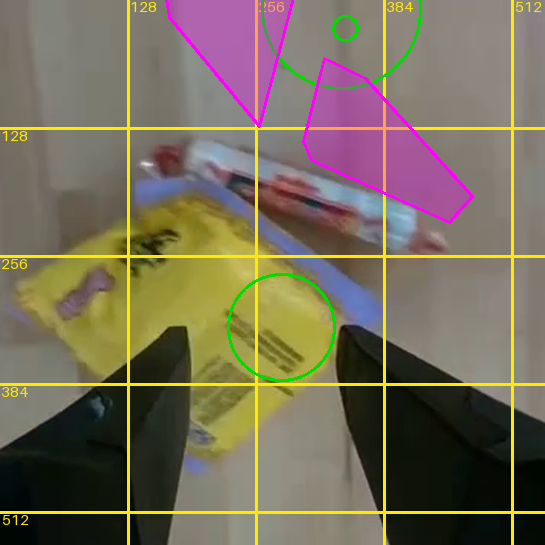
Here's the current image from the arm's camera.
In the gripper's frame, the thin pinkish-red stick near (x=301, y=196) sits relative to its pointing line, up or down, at 1.1 inches up.
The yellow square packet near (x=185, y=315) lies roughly 1.2 inches from the fingertips.
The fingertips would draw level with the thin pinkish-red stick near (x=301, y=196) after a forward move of 1.2 inches.
